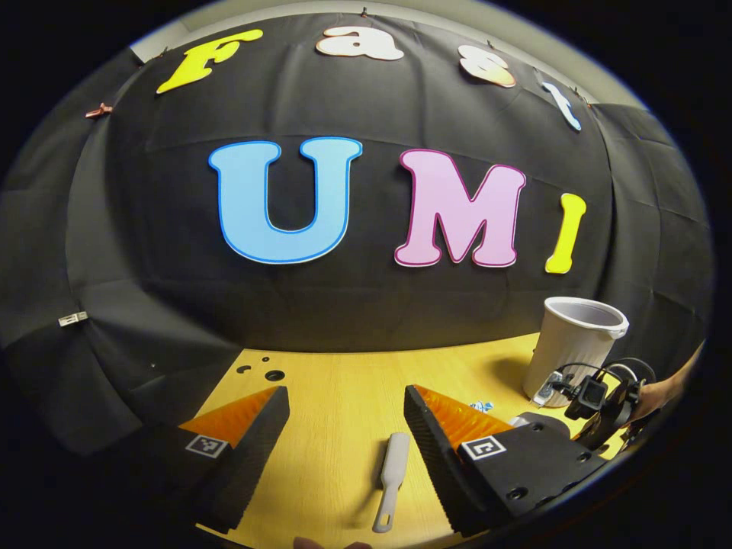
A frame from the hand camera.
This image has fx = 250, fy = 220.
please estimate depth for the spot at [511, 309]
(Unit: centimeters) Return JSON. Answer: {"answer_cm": 64.8}
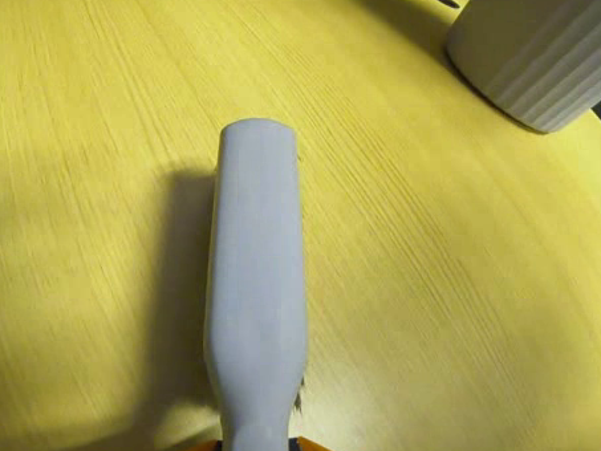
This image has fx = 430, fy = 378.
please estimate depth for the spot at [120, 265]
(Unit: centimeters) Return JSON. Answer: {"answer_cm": 16.0}
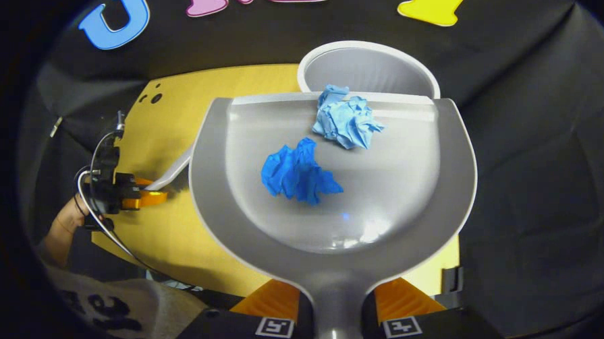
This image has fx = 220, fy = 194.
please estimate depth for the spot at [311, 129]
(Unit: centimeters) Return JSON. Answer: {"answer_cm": 18.5}
